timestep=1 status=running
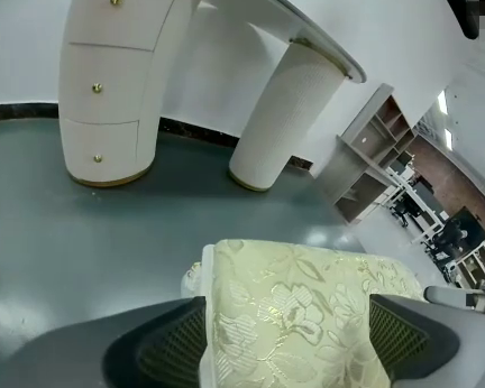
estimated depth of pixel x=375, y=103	1.045 m
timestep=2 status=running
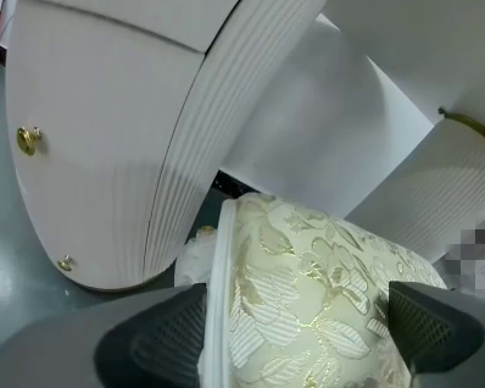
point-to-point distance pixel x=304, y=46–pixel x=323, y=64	0.081 m
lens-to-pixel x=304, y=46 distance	0.452 m
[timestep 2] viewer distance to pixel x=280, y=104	0.562 m
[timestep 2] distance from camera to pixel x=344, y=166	0.638 m
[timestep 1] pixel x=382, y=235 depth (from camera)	1.950 m
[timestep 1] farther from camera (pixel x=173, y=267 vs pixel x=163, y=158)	pixel x=163, y=158
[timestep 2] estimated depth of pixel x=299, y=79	0.508 m
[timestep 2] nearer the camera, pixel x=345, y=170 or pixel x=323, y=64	pixel x=323, y=64
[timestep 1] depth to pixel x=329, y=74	0.548 m
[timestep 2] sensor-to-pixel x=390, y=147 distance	0.548 m
